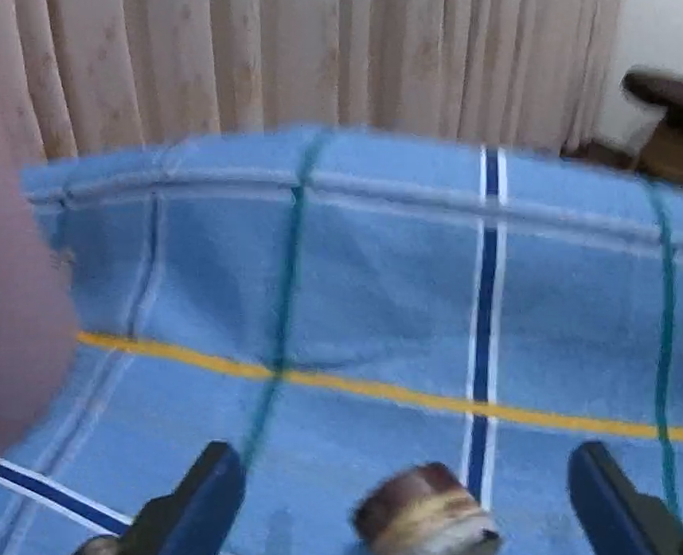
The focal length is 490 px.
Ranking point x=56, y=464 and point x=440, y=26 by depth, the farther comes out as point x=440, y=26.
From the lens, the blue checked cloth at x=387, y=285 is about 0.189 meters away.
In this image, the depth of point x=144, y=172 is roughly 0.232 meters.
